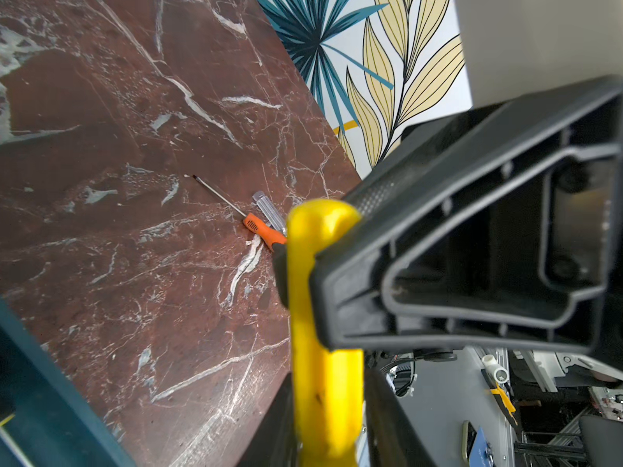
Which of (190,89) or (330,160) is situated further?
(330,160)

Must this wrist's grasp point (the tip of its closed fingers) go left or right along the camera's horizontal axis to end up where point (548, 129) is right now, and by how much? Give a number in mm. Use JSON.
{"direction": "right", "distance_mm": 40}

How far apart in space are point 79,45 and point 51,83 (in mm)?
59

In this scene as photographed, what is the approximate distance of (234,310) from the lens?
0.977 ft

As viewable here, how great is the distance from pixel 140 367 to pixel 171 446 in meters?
0.07

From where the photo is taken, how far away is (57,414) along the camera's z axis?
0.584 feet

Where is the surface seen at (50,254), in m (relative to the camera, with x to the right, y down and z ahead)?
(-0.199, 0.015, 0.219)

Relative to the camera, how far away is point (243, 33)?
489 mm

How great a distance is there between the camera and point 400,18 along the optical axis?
491 millimetres

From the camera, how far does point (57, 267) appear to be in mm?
219

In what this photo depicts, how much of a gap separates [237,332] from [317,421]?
246 millimetres

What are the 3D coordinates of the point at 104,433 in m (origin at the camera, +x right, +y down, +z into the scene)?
(-0.114, 0.104, 0.156)

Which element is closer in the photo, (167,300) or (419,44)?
(167,300)

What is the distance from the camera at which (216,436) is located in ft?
0.81

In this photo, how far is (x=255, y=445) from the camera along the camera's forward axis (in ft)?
0.21

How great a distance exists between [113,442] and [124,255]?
14.3 cm

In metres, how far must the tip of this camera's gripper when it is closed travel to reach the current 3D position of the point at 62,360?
0.22

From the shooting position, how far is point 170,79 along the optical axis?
348 mm

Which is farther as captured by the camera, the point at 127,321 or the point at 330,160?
the point at 330,160

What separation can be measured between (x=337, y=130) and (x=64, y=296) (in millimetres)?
587

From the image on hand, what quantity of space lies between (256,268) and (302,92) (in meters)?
0.40

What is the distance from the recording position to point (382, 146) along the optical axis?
24.15 inches

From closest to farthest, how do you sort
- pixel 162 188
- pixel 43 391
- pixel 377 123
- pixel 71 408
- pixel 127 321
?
pixel 71 408
pixel 43 391
pixel 127 321
pixel 162 188
pixel 377 123

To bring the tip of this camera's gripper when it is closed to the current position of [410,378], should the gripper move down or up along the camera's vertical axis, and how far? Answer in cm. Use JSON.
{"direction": "down", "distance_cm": 19.2}

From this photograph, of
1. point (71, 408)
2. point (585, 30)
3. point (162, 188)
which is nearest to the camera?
point (585, 30)

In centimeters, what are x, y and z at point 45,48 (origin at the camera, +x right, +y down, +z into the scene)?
(-24.8, -16.3, 26.8)

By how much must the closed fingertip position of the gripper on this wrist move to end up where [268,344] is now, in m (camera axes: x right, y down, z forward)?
(-0.057, 0.071, 0.216)
